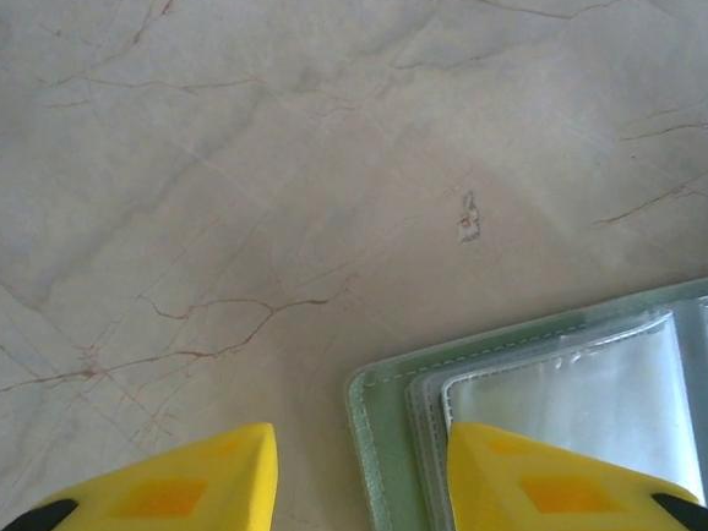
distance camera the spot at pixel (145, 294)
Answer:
0.102 m
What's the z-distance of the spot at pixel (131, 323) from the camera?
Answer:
0.102 m
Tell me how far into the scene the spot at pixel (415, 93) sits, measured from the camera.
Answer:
0.108 m
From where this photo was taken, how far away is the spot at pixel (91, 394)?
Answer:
0.101 m
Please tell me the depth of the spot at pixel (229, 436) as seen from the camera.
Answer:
0.083 m
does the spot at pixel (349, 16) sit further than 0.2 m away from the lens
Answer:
no
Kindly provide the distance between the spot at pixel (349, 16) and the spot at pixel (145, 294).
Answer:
0.075 m
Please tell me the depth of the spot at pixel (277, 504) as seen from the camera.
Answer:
0.107 m
